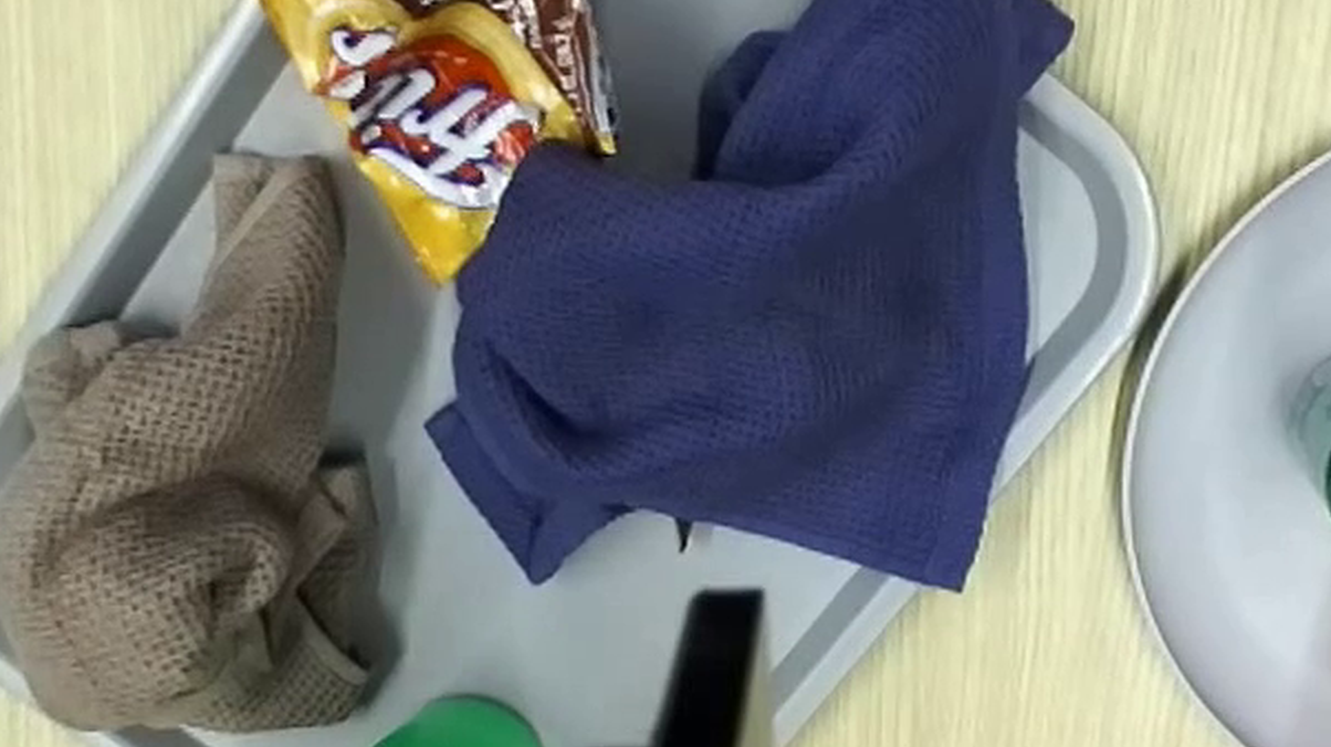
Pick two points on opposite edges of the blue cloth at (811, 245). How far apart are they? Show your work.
True size: about 17.7 cm
Opposite edges: (500, 209), (1029, 271)
Apparent size = sqrt((1029 - 500)^2 + (271 - 209)^2) = 533 px
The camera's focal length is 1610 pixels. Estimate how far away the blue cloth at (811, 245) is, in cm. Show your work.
Depth = focal length * true size / apparent size = 1610 * 17.7 / 533 = 53.5 cm
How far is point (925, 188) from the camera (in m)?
0.508
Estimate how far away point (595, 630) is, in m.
0.601
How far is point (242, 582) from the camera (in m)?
0.536
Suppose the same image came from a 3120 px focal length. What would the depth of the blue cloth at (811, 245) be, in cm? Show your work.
Depth = focal length * true size / apparent size = 3120 * 17.7 / 533 = 103.6 cm
